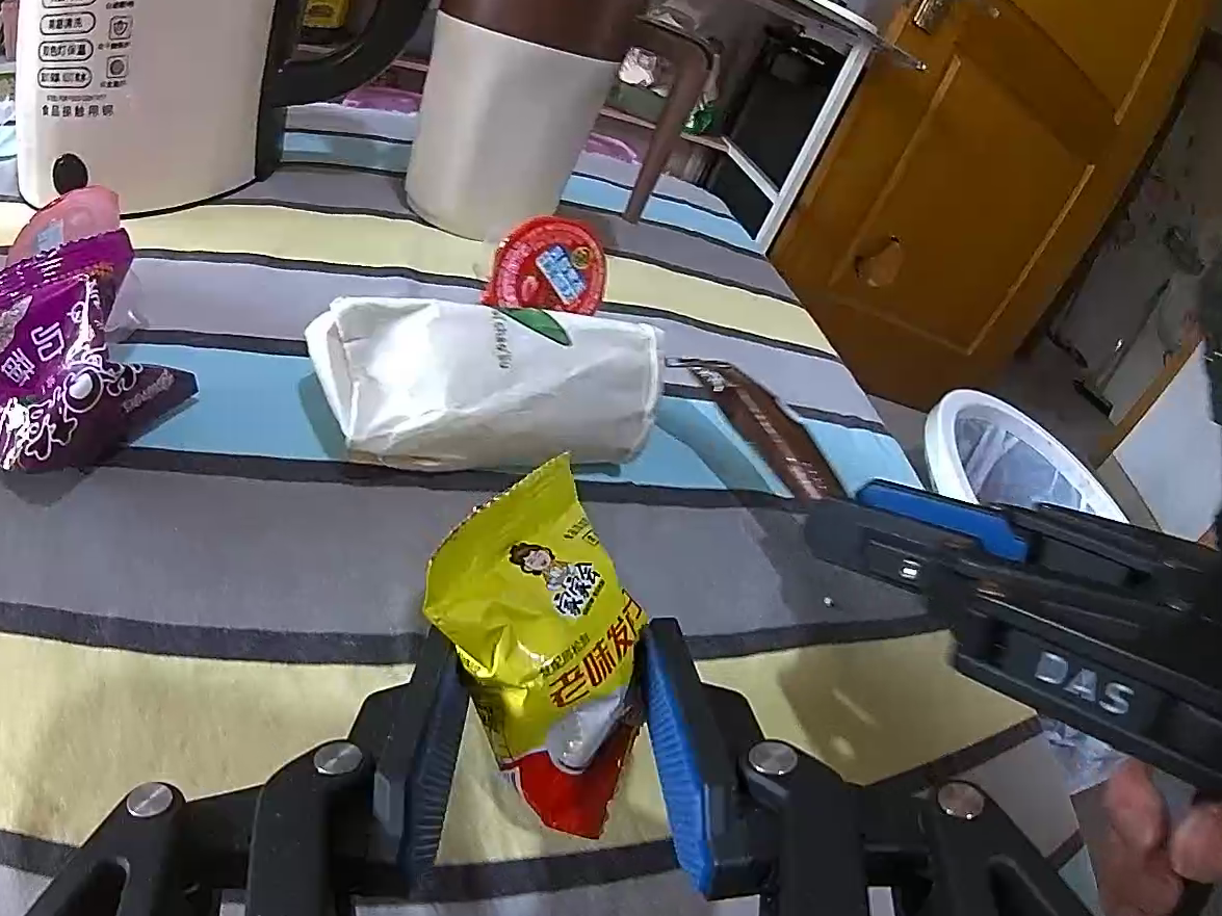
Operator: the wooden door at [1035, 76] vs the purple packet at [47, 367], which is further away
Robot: Probably the wooden door.
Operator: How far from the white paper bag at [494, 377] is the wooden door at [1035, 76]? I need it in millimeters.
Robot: Roughly 1402 millimeters in a straight line.
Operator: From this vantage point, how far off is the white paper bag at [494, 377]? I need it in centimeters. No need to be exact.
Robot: 15 centimeters, roughly.
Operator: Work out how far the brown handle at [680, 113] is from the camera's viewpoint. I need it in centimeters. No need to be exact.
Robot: Its depth is about 24 centimeters.
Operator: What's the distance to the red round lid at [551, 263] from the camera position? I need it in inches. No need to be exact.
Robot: The red round lid at [551, 263] sits about 9 inches away.
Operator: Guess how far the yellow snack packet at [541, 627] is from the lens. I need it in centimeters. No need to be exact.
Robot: I'd say 10 centimeters.
